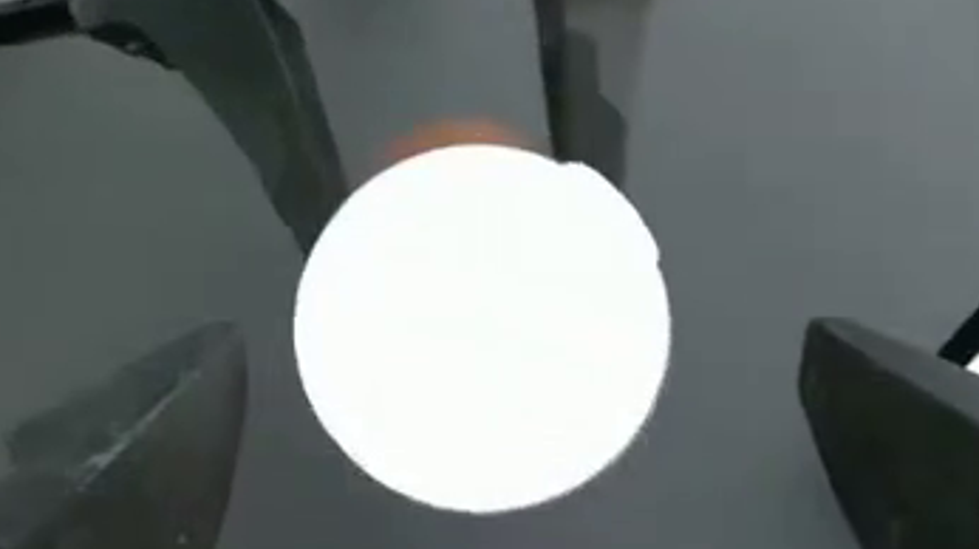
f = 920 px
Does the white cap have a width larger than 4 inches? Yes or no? No
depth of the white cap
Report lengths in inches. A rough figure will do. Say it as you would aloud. Four inches
